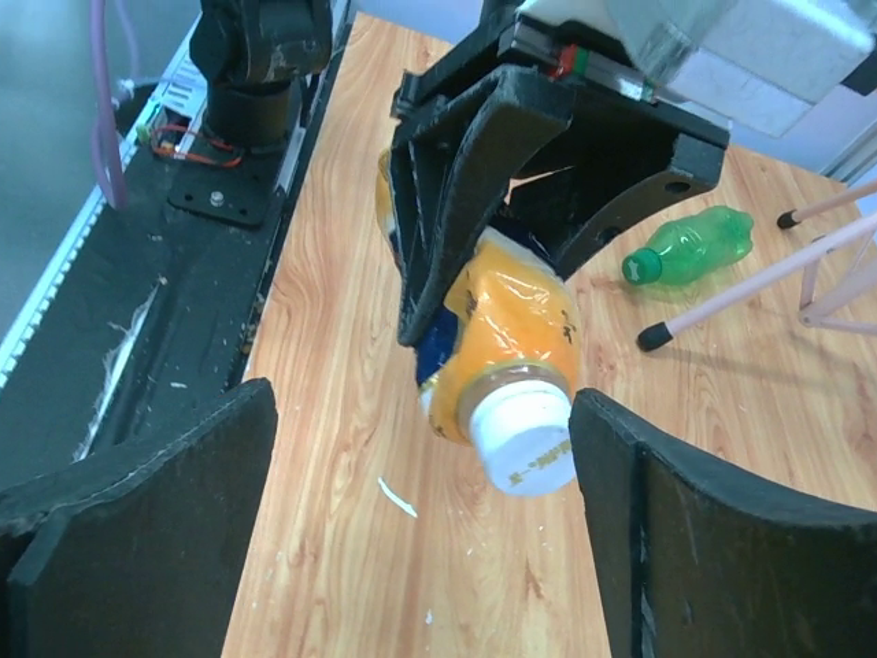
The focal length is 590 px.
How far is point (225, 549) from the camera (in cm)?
11.6
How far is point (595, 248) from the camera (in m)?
0.210
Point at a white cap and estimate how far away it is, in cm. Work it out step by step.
Location: (521, 414)
Edges: (517, 383), (524, 495)
Span in the image = √((524 - 517)² + (495 - 383)²) = 112 px
Physical span ≈ 3.2 cm
Distance from the camera = focal length × physical span / span in the image = 590 × 3.2 / 112 = 16.9 cm
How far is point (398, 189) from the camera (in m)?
0.232
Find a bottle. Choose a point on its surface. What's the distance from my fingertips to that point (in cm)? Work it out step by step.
Where the fingertips would meet: at (421, 397), depth ≈ 14.9 cm
Bottle: at (699, 243), depth ≈ 53.4 cm
Ahead = object depth - fingertip depth = 53.4 - 14.9 = 38.5 cm
Right of the fingertips ≈ 23.8 cm
Down from the fingertips ≈ -9.3 cm
Distance = √(ahead² + right² + down²) = √(38.5² + 23.8² + (-9.3)²) = 46.2 cm
